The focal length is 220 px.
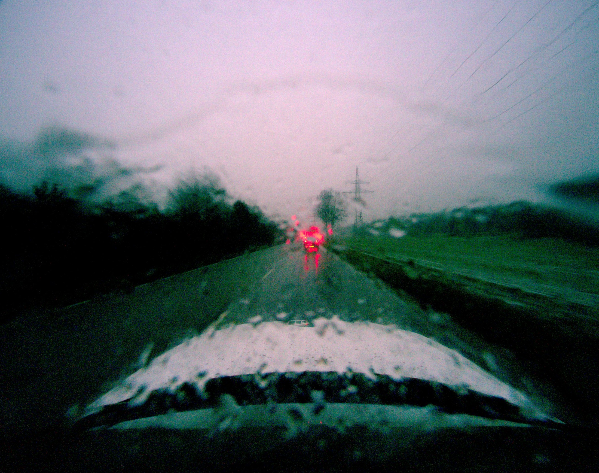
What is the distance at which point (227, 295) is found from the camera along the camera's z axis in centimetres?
596

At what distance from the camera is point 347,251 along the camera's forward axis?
20.1 metres

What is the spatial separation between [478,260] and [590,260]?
9.58m

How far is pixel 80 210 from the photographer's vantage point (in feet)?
35.8

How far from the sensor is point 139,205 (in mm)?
17542

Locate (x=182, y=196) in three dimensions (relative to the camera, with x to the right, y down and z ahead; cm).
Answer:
(-1291, -406, 2386)

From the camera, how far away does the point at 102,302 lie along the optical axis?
564 centimetres

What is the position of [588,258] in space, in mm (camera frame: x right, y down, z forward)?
(30685, 2479, 24109)

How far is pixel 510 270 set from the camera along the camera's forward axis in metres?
18.3

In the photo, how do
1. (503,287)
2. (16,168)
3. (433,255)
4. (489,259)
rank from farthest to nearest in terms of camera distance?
(433,255) → (489,259) → (503,287) → (16,168)

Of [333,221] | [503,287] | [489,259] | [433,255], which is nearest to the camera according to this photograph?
[503,287]

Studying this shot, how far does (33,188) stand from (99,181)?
2240 mm

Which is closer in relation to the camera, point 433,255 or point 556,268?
point 556,268

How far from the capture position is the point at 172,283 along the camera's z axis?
302 inches

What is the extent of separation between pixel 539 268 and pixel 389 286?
2065 cm

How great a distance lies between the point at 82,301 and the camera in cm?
557

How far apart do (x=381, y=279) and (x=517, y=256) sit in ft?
102

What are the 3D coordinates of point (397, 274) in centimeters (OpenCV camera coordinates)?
(359, 149, 858)

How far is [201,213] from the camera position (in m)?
22.5

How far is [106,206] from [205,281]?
27.4 feet

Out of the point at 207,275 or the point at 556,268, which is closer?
the point at 207,275

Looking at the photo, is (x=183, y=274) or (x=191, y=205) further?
(x=191, y=205)

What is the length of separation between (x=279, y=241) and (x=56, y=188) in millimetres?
42339
